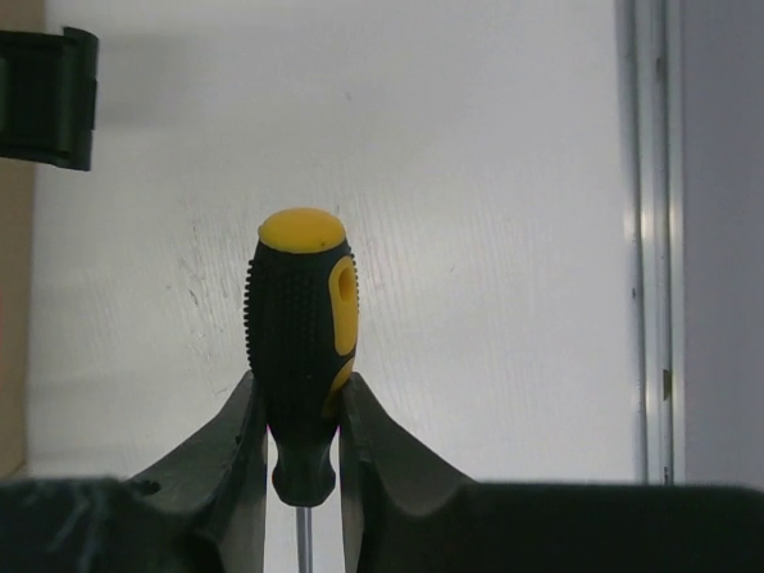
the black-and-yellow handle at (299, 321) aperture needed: 2.4 cm
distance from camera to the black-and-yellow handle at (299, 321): 11.5 cm
